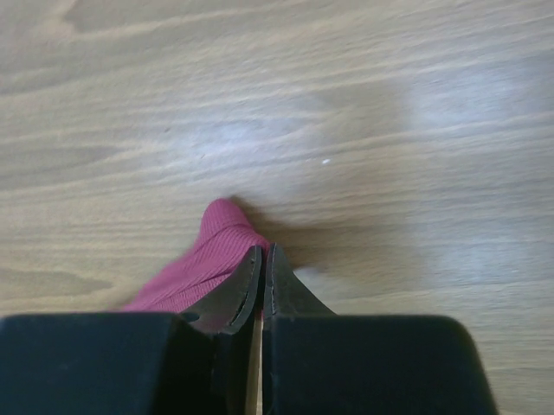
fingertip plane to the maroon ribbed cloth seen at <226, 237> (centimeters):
1.7
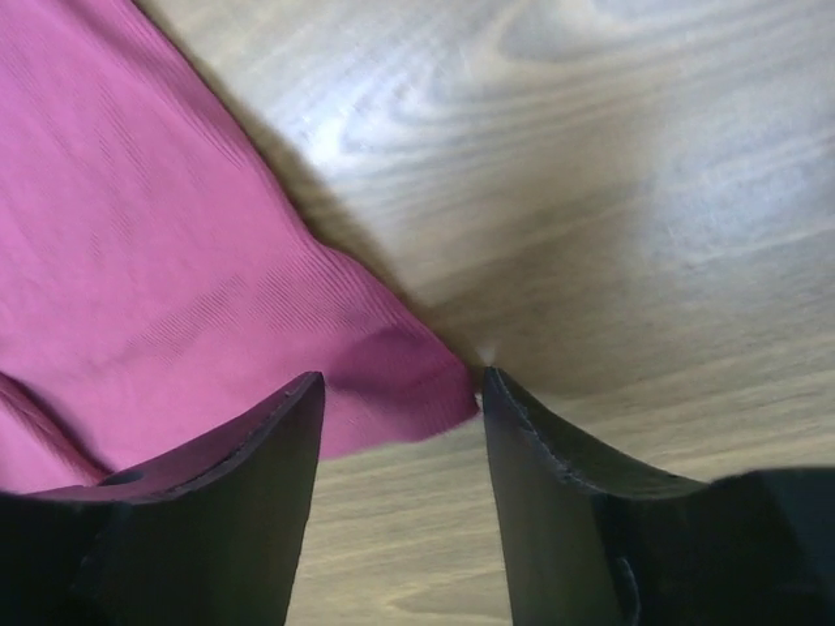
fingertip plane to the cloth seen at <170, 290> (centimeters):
4.0
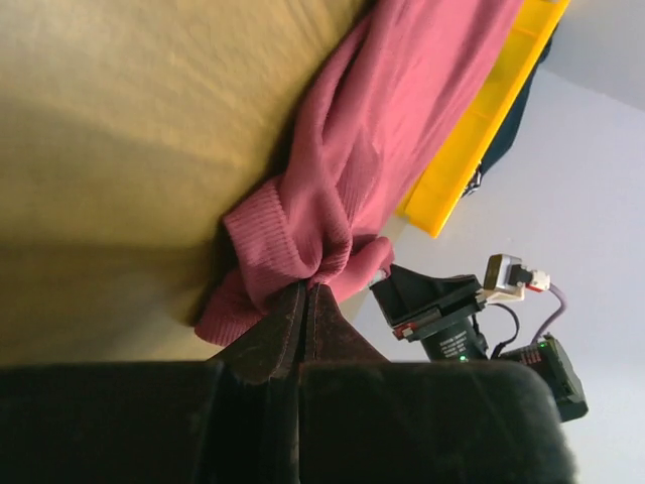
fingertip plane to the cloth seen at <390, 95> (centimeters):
8.7
